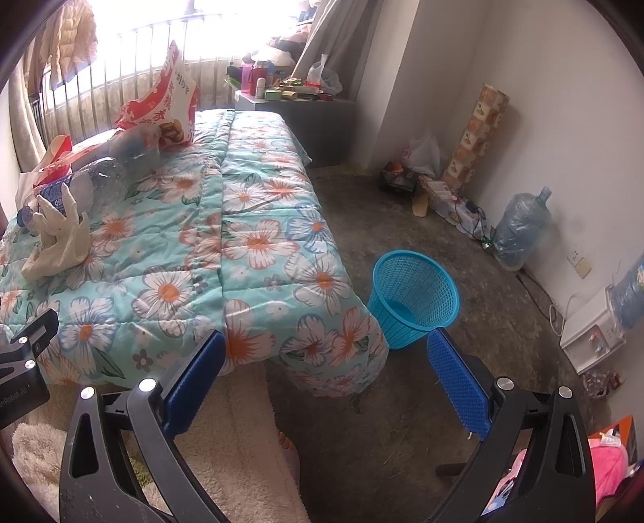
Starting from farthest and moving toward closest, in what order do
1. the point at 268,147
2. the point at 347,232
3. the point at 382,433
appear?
the point at 347,232
the point at 382,433
the point at 268,147

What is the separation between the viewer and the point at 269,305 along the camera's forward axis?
19.8cm

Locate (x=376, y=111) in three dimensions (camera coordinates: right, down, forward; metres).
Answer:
(0.269, -0.863, 1.179)

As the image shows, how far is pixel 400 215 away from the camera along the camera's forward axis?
1.191 m

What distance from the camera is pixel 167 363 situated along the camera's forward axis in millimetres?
150

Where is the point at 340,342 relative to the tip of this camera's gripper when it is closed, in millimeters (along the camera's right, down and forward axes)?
(11, 39, 102)

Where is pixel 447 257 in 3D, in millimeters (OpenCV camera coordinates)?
(557, -33, 1060)

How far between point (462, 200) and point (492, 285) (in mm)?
531

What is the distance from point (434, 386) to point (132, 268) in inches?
31.49

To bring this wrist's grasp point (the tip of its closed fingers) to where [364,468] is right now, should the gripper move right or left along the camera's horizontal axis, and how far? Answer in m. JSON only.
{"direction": "right", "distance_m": 0.093}

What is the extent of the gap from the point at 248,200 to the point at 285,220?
0.057 meters

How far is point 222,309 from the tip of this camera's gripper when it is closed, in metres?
0.102

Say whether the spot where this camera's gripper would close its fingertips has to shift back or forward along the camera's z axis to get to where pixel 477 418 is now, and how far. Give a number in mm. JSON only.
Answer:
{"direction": "back", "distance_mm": 72}

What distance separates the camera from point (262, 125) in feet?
1.504

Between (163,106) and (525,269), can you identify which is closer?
(163,106)

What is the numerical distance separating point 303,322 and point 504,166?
1577 millimetres

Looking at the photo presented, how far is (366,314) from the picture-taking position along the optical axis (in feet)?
0.891

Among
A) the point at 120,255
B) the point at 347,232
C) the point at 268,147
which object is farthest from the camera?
the point at 347,232

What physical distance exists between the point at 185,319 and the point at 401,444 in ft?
2.163

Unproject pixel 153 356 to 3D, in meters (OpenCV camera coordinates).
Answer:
(-0.135, 0.071, 0.145)

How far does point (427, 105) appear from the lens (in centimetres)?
117.3

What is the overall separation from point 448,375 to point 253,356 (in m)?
0.153

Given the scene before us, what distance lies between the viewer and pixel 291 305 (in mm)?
203

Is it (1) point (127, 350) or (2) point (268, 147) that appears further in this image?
(2) point (268, 147)

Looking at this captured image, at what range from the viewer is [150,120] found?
242 millimetres

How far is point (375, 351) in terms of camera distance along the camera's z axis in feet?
0.989

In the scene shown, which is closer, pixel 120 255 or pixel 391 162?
pixel 120 255
